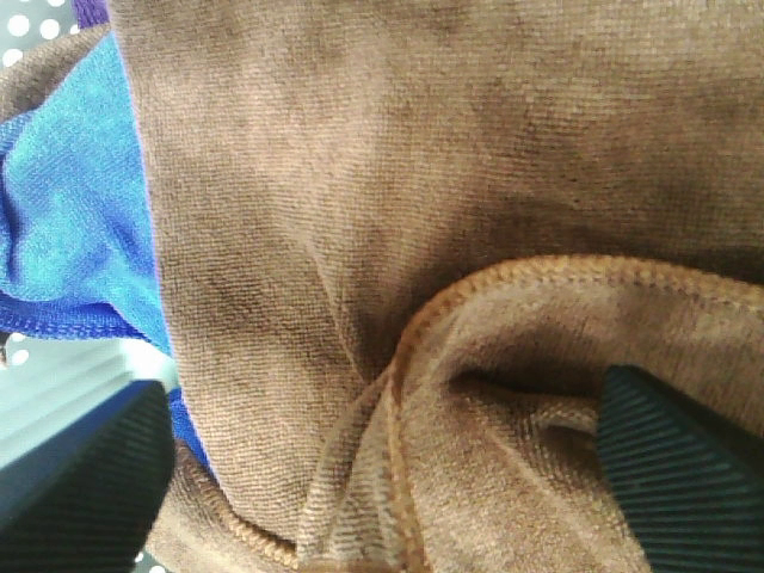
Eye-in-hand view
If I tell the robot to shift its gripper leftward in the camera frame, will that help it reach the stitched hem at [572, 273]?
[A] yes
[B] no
[B] no
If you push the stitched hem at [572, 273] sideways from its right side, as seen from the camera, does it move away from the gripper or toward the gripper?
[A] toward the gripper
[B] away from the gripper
[A] toward the gripper
